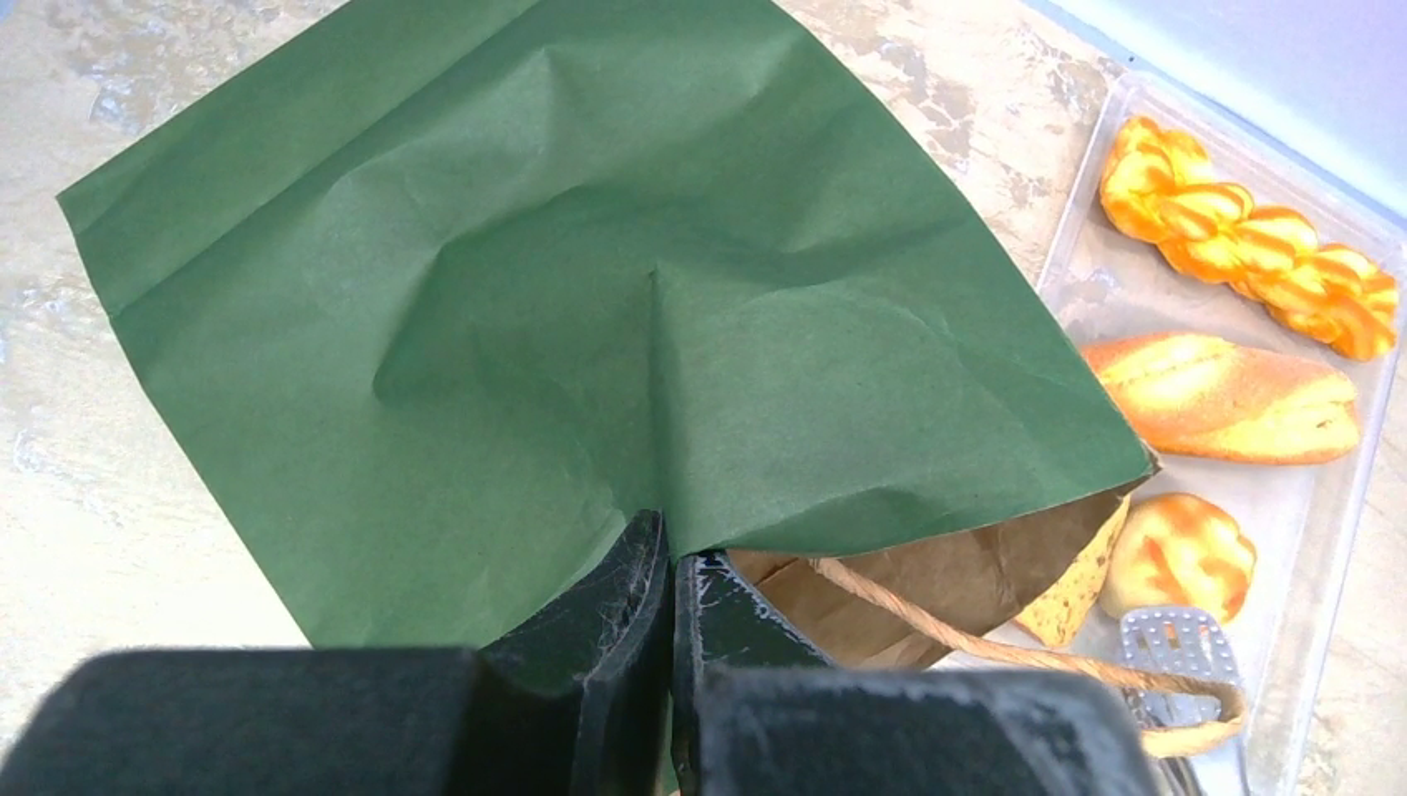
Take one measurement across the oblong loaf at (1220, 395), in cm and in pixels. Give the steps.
Real size: about 6.4 cm
Opposite edges: (1214, 457), (1227, 342)
Size in pixels = sqrt((1227 - 1214)^2 + (457 - 342)^2) = 116 px
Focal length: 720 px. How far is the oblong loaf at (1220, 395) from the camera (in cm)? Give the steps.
Distance = focal length * real size / size in pixels = 720 * 6.4 / 116 = 39.7 cm
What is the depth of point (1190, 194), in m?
0.410
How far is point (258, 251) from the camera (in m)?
0.246
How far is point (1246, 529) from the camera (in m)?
0.428
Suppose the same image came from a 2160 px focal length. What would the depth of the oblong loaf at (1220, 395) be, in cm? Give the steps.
Distance = focal length * real size / size in pixels = 2160 * 6.4 / 116 = 119.2 cm
